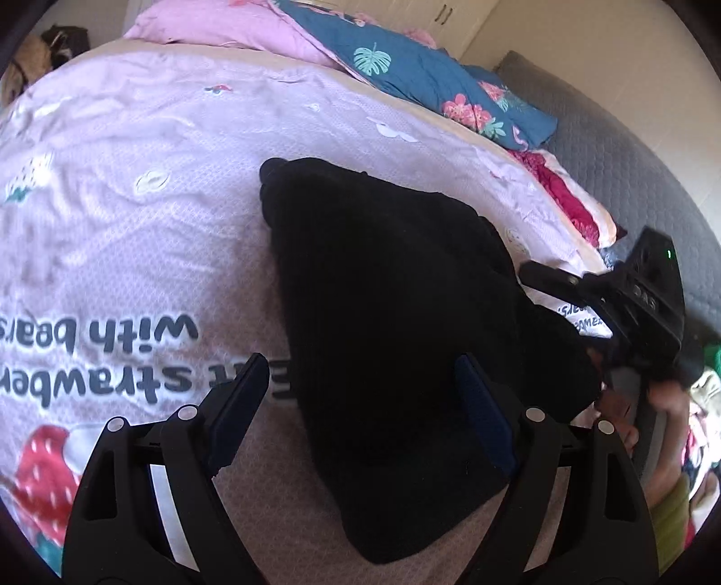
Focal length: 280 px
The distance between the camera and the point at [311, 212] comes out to 15.5 centimeters.
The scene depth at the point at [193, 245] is 15.9 centimeters.
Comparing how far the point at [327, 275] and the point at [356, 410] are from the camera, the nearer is the point at [356, 410].
